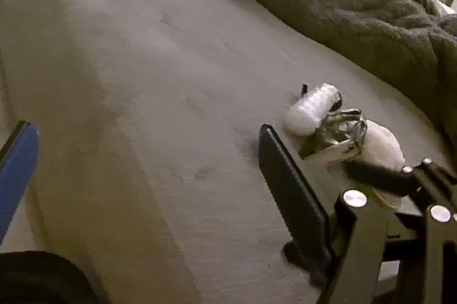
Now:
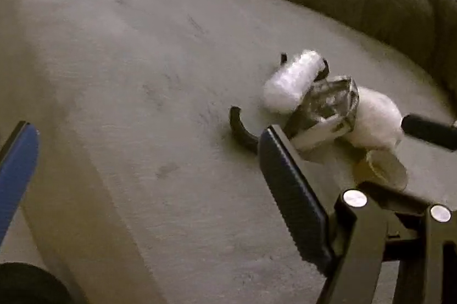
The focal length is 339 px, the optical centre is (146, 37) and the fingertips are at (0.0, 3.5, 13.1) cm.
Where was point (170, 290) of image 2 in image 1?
[202, 277]
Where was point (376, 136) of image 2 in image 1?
[379, 162]
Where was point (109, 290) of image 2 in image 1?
[137, 277]
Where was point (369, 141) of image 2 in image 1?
[373, 166]
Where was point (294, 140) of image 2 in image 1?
[311, 158]
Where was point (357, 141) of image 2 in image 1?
[363, 164]
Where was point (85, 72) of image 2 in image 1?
[134, 81]
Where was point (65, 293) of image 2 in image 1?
[82, 281]
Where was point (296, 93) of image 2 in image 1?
[316, 119]
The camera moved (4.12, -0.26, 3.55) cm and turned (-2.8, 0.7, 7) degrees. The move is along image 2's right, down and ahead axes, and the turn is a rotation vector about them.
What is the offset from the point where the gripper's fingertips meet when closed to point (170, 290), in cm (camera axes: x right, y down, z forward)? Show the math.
In image 1: (202, 277)
Lens distortion: too large to triangulate
Depth by eye ≈ 16.4 cm
Right of the camera ≈ 1.5 cm
Down from the camera ≈ 15.4 cm
From the fingertips = (right, down, depth) - fingertips = (1.5, 15.4, 16.4) - (0.0, 3.5, 13.1) = (1.5, 11.9, 3.3) cm
Would closing now pinch that exact spot? no
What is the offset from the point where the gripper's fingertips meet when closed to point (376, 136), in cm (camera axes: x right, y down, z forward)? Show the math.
In image 1: (379, 162)
Lens distortion: too large to triangulate
Depth by eye ≈ 22.2 cm
Right of the camera ≈ 18.9 cm
Down from the camera ≈ 8.1 cm
From the fingertips = (right, down, depth) - fingertips = (18.9, 8.1, 22.2) - (0.0, 3.5, 13.1) = (18.9, 4.6, 9.1) cm
Would closing now pinch that exact spot? no
